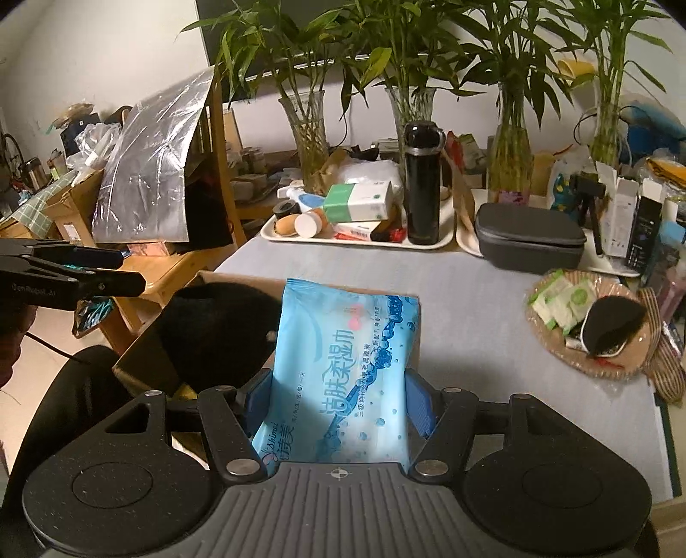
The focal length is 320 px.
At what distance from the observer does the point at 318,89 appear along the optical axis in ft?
2.131

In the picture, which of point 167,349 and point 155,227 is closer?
point 167,349

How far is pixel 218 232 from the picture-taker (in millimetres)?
879

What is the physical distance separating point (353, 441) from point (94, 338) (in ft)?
3.860

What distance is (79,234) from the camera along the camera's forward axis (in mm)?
882

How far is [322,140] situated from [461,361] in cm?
60.0

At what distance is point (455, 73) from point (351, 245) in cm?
40.5

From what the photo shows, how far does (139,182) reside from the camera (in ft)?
2.485

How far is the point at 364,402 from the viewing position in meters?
0.125

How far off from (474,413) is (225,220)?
0.955 metres

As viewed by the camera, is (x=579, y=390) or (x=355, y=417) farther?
(x=579, y=390)

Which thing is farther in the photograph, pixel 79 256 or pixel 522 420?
pixel 79 256

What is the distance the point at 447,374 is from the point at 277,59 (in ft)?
2.324

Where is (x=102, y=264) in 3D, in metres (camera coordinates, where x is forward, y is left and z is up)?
(0.243, 0.224, 0.032)

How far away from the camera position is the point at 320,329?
0.460 feet

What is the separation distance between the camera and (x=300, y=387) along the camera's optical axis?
0.129 m

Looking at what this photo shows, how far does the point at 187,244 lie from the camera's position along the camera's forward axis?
0.792 meters

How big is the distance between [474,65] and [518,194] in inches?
11.61

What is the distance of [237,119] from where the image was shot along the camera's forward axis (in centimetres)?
130.4

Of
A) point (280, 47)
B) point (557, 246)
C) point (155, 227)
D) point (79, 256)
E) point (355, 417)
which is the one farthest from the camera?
point (155, 227)

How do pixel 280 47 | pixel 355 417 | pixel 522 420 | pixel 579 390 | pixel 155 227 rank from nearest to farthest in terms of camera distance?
pixel 522 420, pixel 355 417, pixel 579 390, pixel 280 47, pixel 155 227

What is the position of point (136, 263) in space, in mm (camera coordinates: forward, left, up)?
(814, 600, 103)

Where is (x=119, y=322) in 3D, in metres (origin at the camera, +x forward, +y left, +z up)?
(0.969, 0.799, -0.087)
